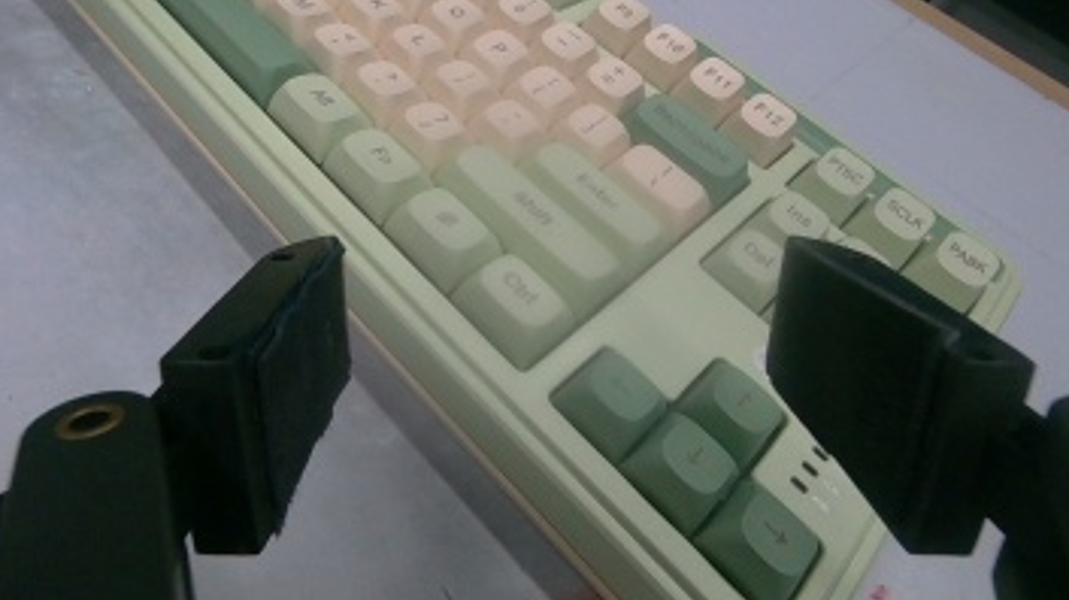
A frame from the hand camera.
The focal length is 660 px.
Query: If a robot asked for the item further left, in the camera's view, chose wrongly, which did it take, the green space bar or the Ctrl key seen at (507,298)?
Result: the Ctrl key
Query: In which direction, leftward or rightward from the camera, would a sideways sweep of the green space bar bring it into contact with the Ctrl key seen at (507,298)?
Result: rightward
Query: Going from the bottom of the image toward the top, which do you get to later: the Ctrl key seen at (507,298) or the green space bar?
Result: the green space bar
